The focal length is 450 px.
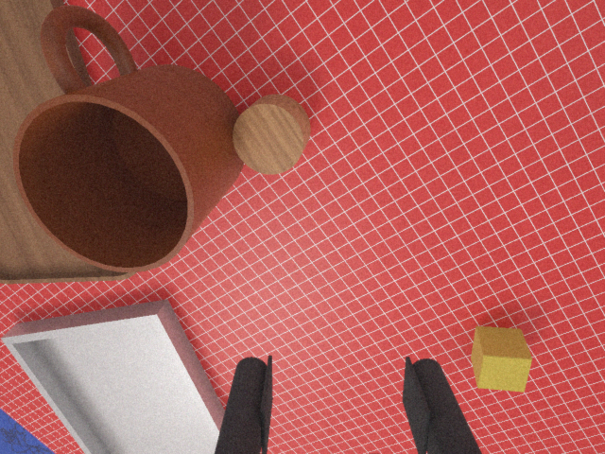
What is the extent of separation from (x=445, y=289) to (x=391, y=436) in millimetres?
158

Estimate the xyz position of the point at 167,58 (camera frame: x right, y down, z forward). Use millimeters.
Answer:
(-80, -100, 266)

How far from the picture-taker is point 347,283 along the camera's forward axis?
319mm

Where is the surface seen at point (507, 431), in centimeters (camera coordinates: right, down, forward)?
(16.4, 16.4, 35.9)

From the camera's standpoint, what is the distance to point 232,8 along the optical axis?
24.7 centimetres

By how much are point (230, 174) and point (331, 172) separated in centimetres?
6.4

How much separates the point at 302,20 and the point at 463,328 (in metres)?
0.231

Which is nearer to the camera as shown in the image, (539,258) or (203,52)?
(203,52)

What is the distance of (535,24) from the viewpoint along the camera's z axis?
226mm

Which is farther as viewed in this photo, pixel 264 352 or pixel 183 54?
pixel 264 352

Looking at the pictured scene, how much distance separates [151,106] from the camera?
20.3 centimetres

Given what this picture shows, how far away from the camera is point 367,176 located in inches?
10.99

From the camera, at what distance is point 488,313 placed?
310 millimetres

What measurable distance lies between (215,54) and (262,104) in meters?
0.048

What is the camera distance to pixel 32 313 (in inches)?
15.30

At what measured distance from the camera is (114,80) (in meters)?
0.221
